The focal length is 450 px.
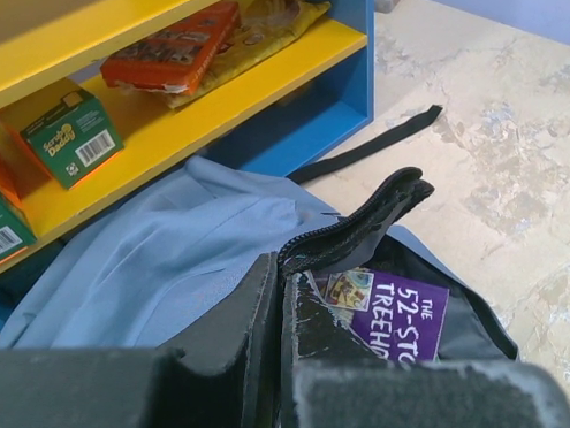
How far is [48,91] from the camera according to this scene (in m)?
0.417

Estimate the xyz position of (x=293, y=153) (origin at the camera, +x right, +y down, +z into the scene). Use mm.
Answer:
(11, -82, 607)

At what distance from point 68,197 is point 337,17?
1.230ft

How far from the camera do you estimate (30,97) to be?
0.414 meters

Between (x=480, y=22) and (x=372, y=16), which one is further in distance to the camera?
(x=480, y=22)

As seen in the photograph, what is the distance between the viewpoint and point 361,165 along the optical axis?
59.2 centimetres

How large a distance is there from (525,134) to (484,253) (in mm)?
209

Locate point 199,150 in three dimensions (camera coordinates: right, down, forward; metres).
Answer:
(-0.116, -0.088, 0.618)

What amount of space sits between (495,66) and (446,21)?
0.501 ft

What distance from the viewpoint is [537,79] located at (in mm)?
645

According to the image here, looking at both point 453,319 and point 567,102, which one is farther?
point 567,102

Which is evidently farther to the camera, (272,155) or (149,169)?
(272,155)

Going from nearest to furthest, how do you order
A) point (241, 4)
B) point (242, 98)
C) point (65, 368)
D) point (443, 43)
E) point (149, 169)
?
point (65, 368) < point (149, 169) < point (242, 98) < point (241, 4) < point (443, 43)

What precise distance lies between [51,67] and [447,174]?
0.447m

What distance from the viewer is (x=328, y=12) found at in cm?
55.6

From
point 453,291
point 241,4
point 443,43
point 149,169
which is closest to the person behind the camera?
point 453,291

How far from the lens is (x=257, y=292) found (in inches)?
4.27

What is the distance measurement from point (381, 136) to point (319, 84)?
0.435 feet

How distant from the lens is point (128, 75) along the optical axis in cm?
46.8

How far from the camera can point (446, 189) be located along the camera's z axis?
1.798 ft

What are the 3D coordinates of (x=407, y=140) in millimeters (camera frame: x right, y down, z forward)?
(168, -101, 607)

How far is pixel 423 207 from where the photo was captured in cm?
53.5

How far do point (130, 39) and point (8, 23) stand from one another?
0.117m
